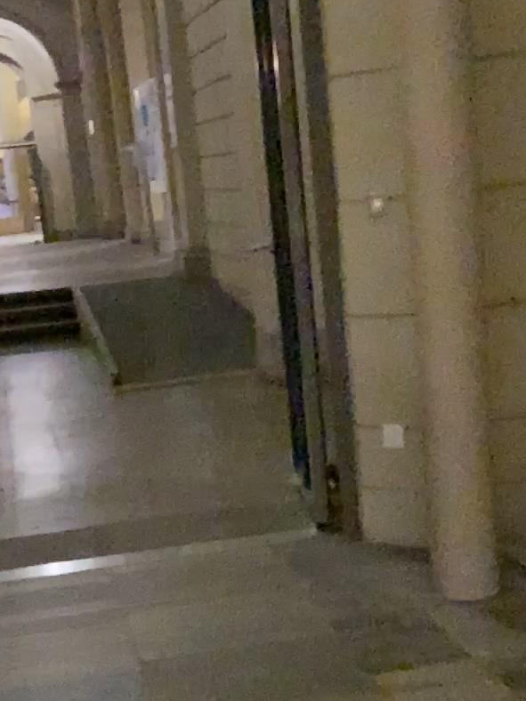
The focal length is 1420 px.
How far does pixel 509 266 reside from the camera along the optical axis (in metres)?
4.79

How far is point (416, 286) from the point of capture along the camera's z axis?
462cm

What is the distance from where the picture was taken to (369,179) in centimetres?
492

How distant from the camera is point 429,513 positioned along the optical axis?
4.81 metres

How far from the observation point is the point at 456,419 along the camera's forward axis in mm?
4355

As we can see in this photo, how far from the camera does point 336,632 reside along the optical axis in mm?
4196

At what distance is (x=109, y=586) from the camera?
4.81 metres

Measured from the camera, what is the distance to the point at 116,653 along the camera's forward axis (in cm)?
417
